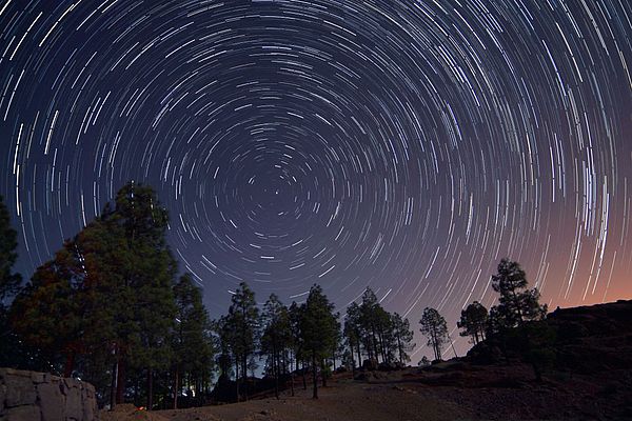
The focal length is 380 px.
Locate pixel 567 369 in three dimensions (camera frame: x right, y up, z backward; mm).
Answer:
(26473, -16816, -39688)

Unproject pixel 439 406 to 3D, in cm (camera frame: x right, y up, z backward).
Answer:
(1016, -1612, -3091)

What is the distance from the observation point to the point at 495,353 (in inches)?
1948

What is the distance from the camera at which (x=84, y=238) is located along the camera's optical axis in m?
21.5

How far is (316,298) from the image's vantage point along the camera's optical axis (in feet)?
135

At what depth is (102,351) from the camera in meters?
20.8

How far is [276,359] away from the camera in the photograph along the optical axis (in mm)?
56281

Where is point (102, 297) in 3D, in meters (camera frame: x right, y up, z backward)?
(-11.67, -4.76, -20.61)

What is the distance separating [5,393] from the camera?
618cm

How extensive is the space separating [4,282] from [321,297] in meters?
27.5

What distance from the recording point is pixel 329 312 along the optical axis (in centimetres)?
3944

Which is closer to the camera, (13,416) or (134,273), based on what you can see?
(13,416)

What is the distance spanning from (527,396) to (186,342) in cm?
2866

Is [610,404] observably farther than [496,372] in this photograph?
No

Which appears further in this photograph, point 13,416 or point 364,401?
point 364,401

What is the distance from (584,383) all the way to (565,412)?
8.63 m

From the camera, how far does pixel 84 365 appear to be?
23406 millimetres

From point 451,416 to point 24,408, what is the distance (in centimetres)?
2978

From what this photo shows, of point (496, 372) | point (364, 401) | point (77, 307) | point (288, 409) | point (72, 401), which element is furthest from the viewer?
point (496, 372)

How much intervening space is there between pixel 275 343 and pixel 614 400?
3413cm

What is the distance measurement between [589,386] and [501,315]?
8.76 meters

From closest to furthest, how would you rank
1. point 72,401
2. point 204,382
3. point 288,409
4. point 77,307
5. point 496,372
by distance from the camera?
1. point 72,401
2. point 77,307
3. point 288,409
4. point 496,372
5. point 204,382

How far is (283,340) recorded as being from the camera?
46.7 m
